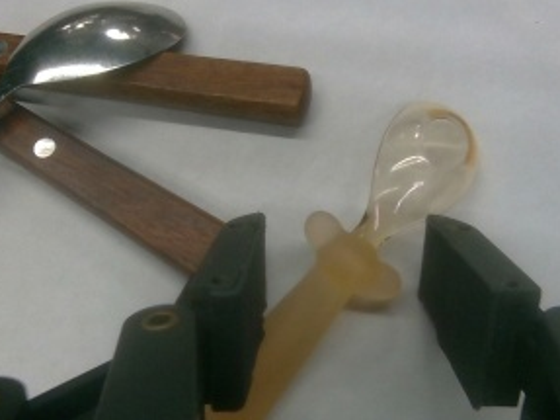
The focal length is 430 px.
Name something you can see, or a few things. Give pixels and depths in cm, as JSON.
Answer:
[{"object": "small translucent amber spoon", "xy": [410, 161], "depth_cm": 10.3}, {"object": "wooden handle", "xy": [90, 174], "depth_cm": 11.1}]

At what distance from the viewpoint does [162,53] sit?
0.399 ft

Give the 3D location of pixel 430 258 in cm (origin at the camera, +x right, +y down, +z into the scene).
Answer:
(3.1, 1.0, 8.4)

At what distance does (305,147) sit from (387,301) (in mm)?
48

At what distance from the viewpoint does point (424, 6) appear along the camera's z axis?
0.134 m

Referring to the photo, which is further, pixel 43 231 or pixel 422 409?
pixel 43 231

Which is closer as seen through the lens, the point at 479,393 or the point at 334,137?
the point at 479,393

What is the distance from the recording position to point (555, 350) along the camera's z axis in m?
0.054

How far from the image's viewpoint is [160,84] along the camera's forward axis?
4.65 inches

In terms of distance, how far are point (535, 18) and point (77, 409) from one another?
0.513 ft

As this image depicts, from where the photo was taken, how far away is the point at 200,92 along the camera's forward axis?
0.117 metres

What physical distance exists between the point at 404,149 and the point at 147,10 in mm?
90

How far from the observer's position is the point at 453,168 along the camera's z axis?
10.3 centimetres

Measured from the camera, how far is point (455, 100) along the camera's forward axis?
0.122 metres

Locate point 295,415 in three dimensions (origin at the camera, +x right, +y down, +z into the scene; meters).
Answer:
(0.004, 0.048, 0.099)

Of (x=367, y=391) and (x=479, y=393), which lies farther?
(x=367, y=391)

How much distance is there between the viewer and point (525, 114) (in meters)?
0.119
